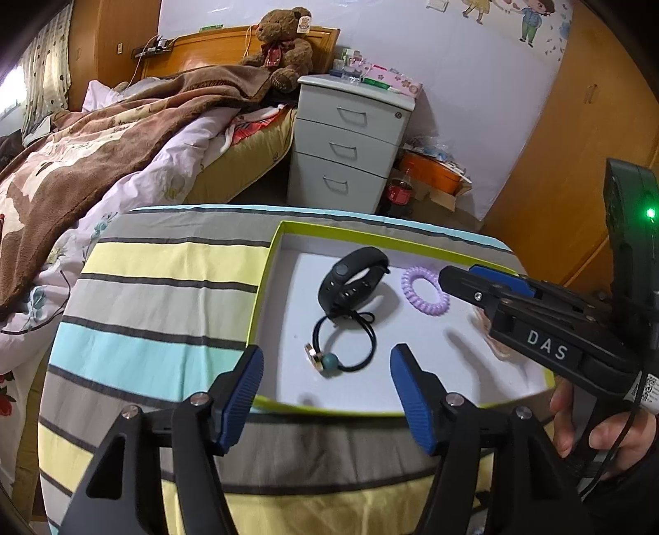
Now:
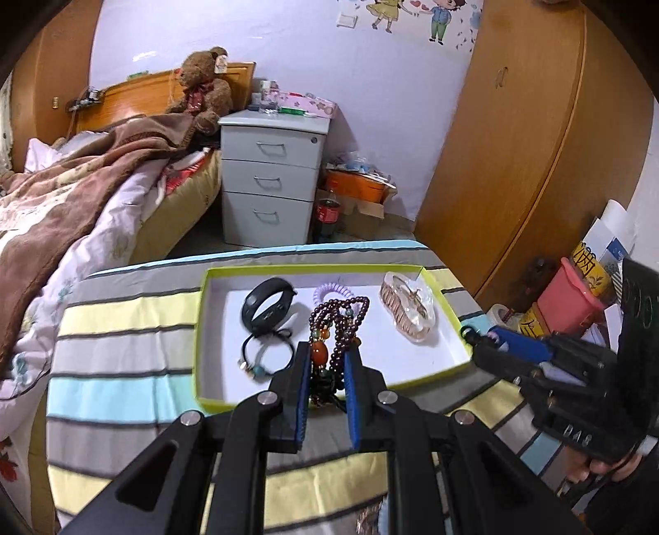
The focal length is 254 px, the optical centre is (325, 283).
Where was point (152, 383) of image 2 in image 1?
[183, 352]
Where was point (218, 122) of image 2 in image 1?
[298, 79]
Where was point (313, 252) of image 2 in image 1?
[402, 228]
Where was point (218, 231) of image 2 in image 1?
[281, 192]
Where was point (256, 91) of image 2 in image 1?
[338, 57]
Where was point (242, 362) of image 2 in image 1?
[310, 348]
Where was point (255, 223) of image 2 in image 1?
[323, 189]
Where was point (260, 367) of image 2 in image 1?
[331, 357]
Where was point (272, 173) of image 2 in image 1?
[349, 141]
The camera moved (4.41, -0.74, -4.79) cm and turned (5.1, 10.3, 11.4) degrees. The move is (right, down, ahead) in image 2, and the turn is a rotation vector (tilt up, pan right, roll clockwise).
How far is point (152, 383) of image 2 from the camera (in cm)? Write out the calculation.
In image 1: (183, 352)
Lens distortion: too large to triangulate
Depth by eye ≈ 18.1 cm
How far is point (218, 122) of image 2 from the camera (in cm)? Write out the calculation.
In image 1: (298, 79)
Lens distortion: too large to triangulate
Depth by eye ≈ 71.4 cm
